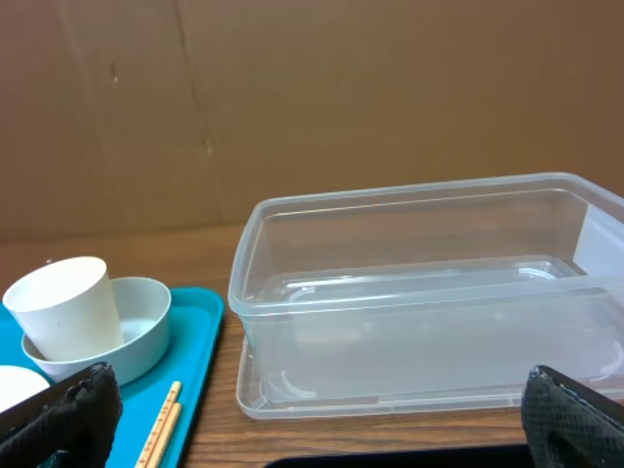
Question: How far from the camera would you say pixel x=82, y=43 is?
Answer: The camera is 54.1cm from pixel x=82, y=43.

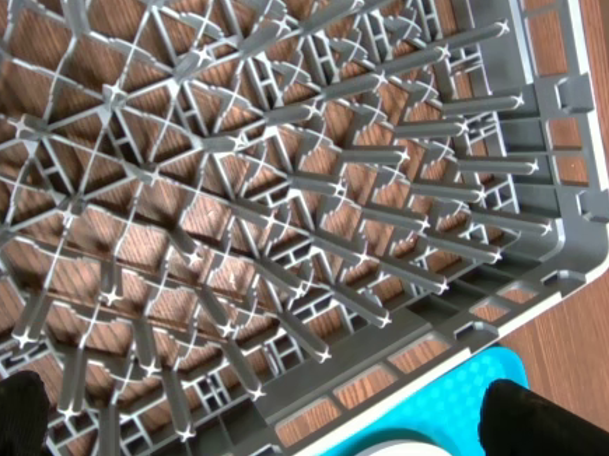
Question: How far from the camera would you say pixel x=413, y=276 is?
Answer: The camera is 40.1cm from pixel x=413, y=276.

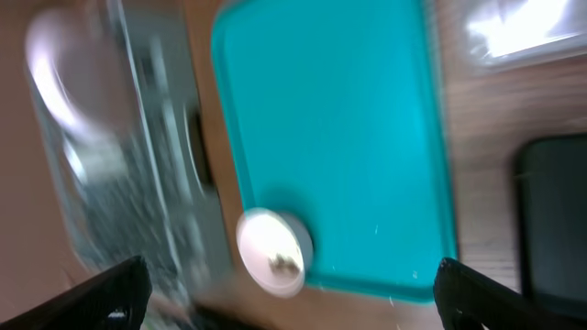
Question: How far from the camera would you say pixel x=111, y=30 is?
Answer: The camera is 49.1cm from pixel x=111, y=30.

